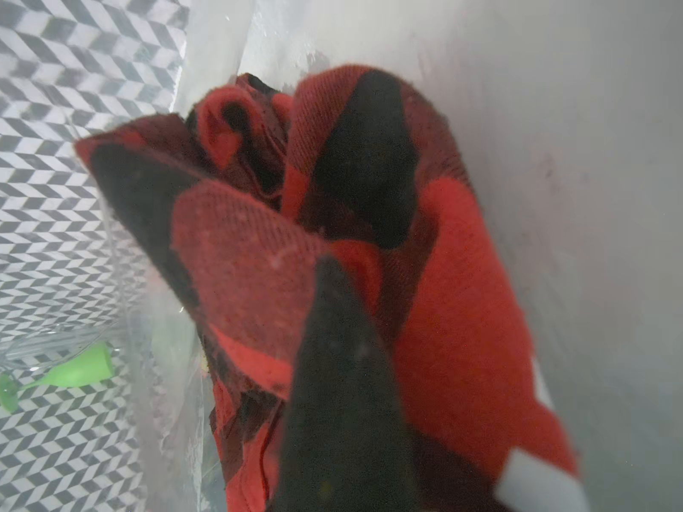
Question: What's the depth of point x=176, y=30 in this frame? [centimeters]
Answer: 31.1

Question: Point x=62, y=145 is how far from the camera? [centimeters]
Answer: 34.5

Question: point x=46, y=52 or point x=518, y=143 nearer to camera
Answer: point x=518, y=143

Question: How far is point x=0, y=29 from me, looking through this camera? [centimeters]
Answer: 25.1

